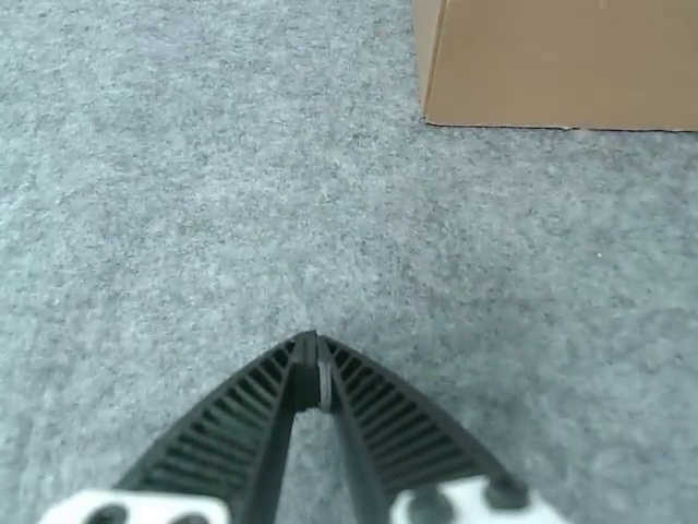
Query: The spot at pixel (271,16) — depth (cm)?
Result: The spot at pixel (271,16) lies at roughly 28.2 cm from the camera.
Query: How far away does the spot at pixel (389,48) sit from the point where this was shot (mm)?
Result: Along the camera's viewing axis, the spot at pixel (389,48) is 268 mm out.
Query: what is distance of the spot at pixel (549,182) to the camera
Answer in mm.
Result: From where the picture was taken, the spot at pixel (549,182) is about 219 mm away.
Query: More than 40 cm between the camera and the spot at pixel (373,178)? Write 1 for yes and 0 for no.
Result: 0
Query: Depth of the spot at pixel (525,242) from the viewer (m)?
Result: From where the picture was taken, the spot at pixel (525,242) is about 0.203 m away.
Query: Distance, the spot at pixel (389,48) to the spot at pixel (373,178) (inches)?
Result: The straight-line distance between the spot at pixel (389,48) and the spot at pixel (373,178) is 3.6 in.
